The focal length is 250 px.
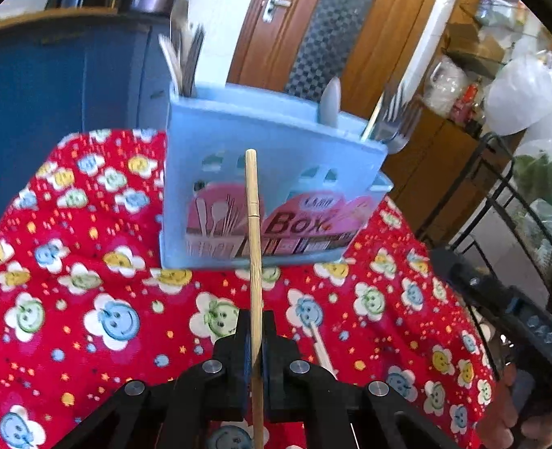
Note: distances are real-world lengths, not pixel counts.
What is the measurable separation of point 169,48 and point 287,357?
16.1cm

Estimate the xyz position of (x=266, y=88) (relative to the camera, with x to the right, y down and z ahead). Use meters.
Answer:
(-0.037, -0.718, 1.185)

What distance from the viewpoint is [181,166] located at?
132mm

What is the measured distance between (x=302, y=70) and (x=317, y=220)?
1237 mm

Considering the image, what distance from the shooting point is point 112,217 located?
8.41 inches

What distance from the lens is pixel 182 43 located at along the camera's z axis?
0.12 meters

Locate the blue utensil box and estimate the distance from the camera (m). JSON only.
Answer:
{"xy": [304, 155], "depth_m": 0.148}

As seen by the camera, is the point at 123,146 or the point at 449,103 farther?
the point at 449,103

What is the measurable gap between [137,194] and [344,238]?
0.734 feet

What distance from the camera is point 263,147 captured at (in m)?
0.14

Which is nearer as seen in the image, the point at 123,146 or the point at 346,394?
the point at 346,394

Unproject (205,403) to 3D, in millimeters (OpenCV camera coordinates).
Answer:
(-21, 54, 60)

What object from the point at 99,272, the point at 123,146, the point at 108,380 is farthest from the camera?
the point at 123,146

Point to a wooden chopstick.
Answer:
[252, 216]

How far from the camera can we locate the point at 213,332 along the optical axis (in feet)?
0.51

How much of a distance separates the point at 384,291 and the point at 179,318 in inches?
7.86

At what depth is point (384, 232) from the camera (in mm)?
352

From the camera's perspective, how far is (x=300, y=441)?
0.12 metres

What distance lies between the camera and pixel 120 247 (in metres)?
0.19
